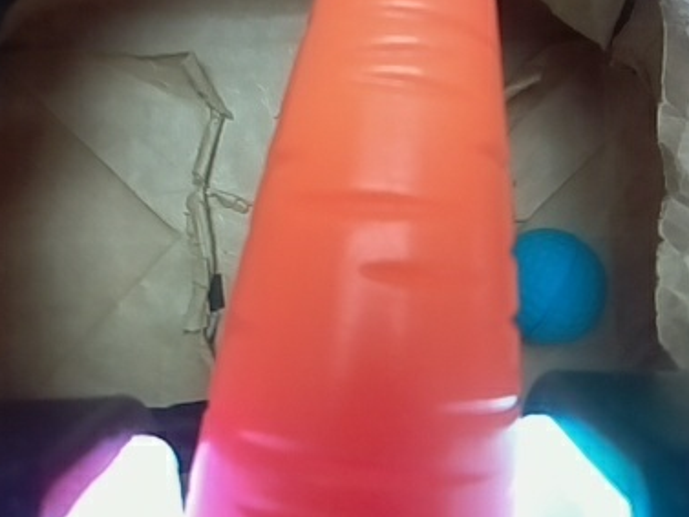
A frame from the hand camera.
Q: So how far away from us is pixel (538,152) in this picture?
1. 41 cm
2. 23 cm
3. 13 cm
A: 2.
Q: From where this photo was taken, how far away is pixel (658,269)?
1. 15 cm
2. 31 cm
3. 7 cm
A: 1.
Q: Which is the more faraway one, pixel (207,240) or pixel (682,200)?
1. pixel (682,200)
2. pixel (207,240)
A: 2.
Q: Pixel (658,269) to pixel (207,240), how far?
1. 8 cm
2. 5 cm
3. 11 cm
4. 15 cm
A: 4.
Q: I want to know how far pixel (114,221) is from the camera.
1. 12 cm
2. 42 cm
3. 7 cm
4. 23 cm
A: 4.
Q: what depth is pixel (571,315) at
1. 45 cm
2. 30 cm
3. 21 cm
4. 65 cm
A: 3.
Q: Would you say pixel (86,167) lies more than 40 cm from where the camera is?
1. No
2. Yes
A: 1.
